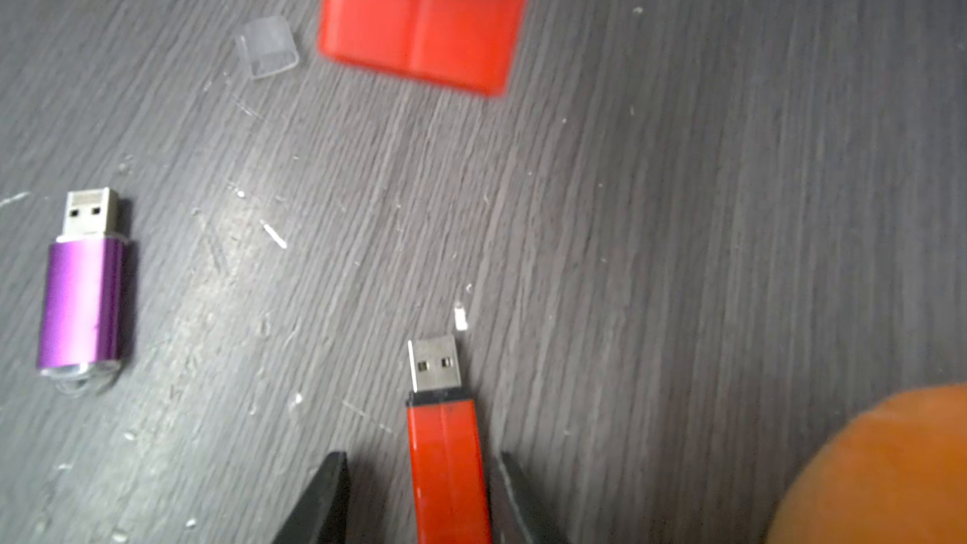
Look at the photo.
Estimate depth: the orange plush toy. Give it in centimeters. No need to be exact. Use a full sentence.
The z-distance from the camera to the orange plush toy is 6 cm.

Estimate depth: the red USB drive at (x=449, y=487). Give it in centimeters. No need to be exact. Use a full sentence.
The z-distance from the camera to the red USB drive at (x=449, y=487) is 9 cm.

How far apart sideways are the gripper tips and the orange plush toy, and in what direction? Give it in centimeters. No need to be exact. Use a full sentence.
Seen from the wrist camera, the orange plush toy is offset from the fingertips by 7 cm to the right.

